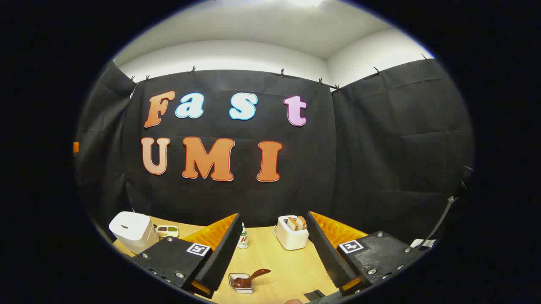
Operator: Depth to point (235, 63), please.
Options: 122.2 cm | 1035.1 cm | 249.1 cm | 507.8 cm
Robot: 122.2 cm
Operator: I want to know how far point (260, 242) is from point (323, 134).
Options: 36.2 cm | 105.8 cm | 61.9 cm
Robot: 105.8 cm
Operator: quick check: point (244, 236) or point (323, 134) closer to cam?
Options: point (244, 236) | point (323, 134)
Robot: point (244, 236)
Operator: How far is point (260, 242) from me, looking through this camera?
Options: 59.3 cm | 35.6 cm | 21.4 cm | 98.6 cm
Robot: 59.3 cm
